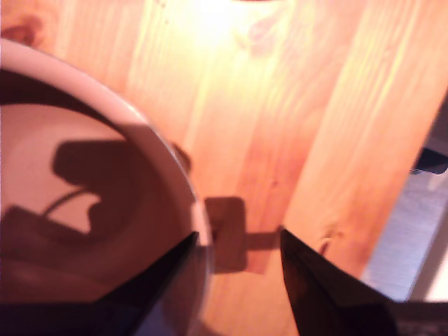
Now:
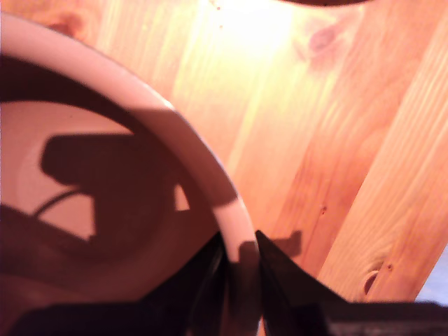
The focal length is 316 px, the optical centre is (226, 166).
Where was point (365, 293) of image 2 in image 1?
hidden
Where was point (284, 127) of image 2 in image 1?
[232, 110]
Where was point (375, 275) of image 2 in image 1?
[327, 242]
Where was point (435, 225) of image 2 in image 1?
[378, 194]
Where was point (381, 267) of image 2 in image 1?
[332, 235]
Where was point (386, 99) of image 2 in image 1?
[321, 81]
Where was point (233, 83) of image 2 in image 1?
[182, 72]
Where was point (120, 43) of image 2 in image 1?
[76, 40]
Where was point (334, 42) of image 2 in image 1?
[270, 31]
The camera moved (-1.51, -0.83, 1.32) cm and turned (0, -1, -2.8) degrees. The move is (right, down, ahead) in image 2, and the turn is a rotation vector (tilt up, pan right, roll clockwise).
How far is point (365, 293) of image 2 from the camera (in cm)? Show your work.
Same point in image 1: hidden, so can't triangulate
Depth ≈ 13.8 cm
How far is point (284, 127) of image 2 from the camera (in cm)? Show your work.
Same point in image 1: (232, 110)
Lens distortion: small
Without the rotation = (232, 110) rotated by (0, 1, 2.8) degrees = (240, 110)
Disparity in x = 240 - 284 = -44 px
Pixels from centre = 240 - 226 = 14 px
Depth = (focal length * move right - pixels from centre * move ahead) / disparity = (316 * (-1.51) - 14 * 1.32) / (-44) = (-477.16 - 18.48) / (-44) = -495.64 / (-44) = 11.3 cm
